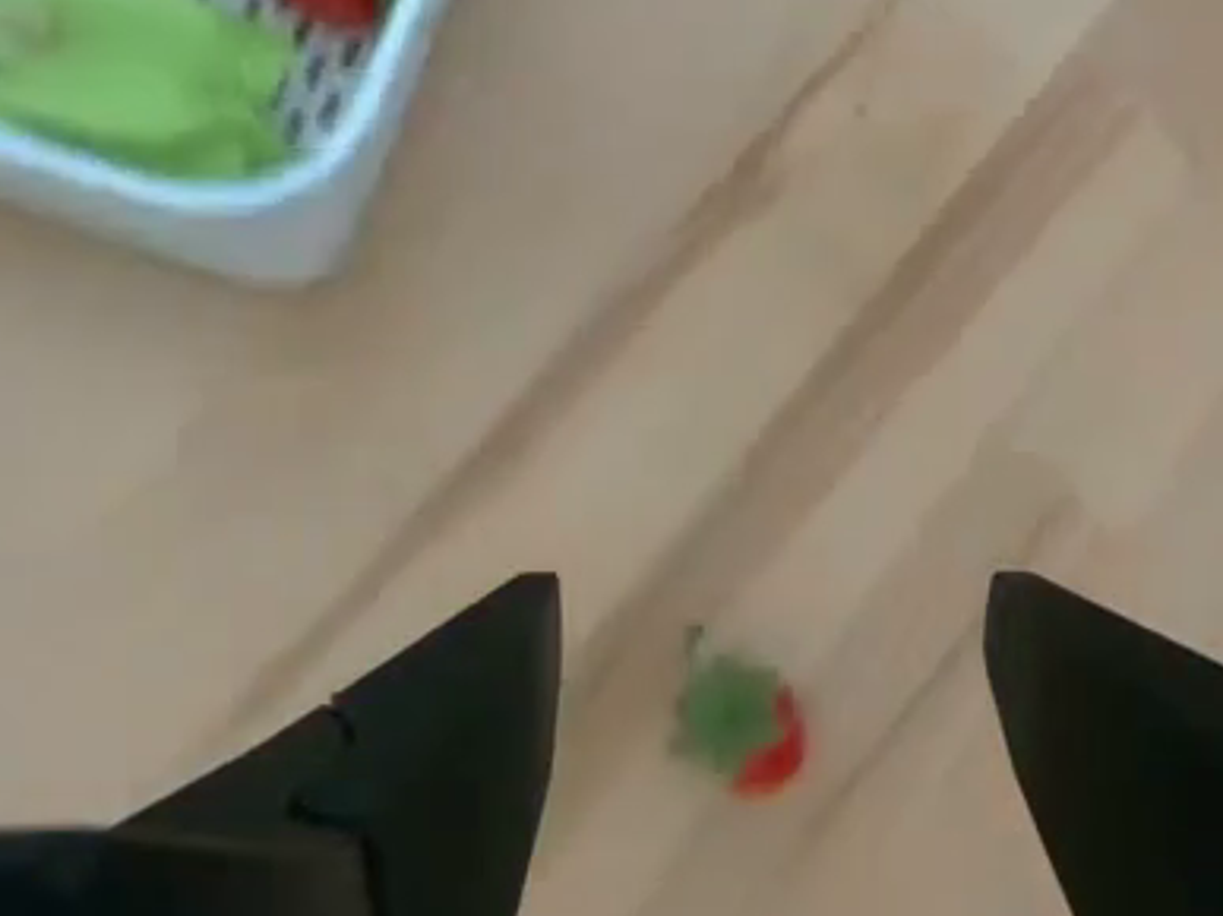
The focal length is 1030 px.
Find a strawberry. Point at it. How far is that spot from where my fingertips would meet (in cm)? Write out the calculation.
Where the fingertips would meet: at (785, 628), depth ≈ 11.0 cm
Strawberry: at (741, 734), depth ≈ 22.9 cm
Ahead = object depth − fingertip depth = 22.9 − 11.0 = 11.9 cm
Right of the fingertips ≈ 0.1 cm
Down from the fingertips ≈ 4.5 cm
Distance = √(ahead² + right² + down²) = √(11.9² + 0.1² + 4.5²) = 12.7 cm
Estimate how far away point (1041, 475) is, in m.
0.26
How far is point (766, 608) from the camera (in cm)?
24.0
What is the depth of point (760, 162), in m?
0.25
